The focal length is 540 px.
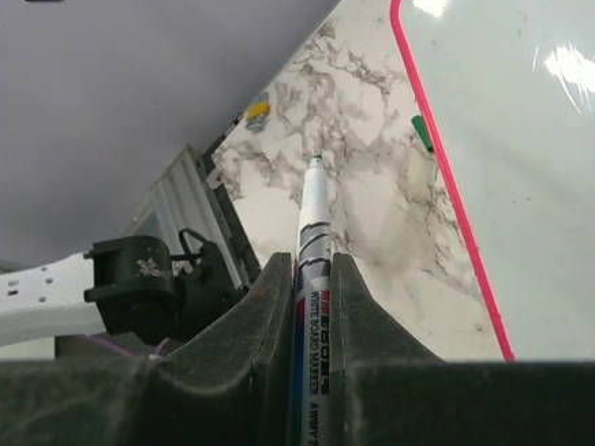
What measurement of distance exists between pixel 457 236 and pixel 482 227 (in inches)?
4.19

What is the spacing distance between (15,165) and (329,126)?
42.3 centimetres

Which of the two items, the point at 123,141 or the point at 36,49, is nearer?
the point at 36,49

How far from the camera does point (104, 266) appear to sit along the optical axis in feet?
1.64

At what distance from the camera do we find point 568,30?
27.4cm

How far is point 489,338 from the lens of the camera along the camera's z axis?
1.258ft

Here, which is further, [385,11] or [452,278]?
[385,11]

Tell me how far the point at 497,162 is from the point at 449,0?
10.3 centimetres

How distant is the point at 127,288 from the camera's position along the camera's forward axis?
0.48 metres

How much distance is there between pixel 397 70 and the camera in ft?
1.79

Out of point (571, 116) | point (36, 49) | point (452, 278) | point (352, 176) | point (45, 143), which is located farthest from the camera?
point (45, 143)

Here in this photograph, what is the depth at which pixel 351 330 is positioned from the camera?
0.09 metres

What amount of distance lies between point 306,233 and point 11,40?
60.7 centimetres

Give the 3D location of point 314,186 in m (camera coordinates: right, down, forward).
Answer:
(0.006, -0.012, 0.171)

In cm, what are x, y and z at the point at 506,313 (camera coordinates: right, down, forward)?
(13.0, 5.6, 32.5)

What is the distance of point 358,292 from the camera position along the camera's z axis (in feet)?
0.38

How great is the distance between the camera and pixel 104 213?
2.681 ft

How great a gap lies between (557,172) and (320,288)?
8.71 inches

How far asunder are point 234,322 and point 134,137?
69.6cm

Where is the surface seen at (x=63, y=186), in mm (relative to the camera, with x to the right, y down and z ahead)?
(-323, -52, 764)

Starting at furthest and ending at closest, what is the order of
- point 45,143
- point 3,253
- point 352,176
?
point 3,253 → point 45,143 → point 352,176

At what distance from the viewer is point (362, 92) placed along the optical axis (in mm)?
571

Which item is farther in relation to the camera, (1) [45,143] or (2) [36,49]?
(1) [45,143]
